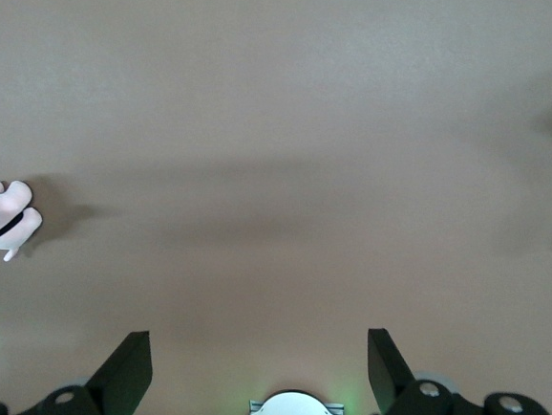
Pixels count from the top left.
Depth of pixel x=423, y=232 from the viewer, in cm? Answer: I'd say 61 centimetres.
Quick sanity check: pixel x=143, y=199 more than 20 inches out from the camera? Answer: Yes.
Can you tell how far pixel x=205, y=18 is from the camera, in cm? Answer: Close to 56 centimetres.
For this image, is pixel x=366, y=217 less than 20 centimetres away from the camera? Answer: No.
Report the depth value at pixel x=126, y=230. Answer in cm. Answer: Depth: 67 centimetres.
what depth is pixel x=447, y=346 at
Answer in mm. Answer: It's 656 millimetres away.
